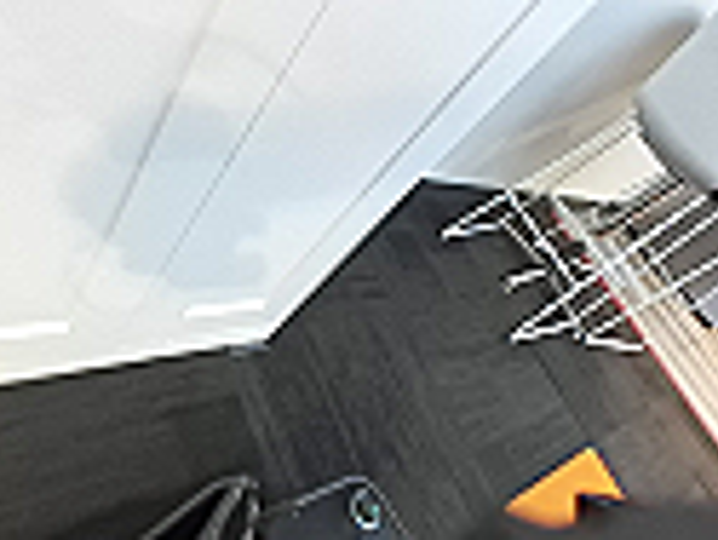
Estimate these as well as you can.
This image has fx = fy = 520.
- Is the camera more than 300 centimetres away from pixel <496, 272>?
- No
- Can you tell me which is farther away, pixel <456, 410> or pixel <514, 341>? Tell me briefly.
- I'd go with pixel <514, 341>.
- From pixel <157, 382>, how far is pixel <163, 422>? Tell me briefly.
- Best guess: 8.8 centimetres.
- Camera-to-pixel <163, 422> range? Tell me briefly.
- I'd estimate 98.6 centimetres.
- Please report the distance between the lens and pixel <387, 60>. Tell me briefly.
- That's 62.4 centimetres.
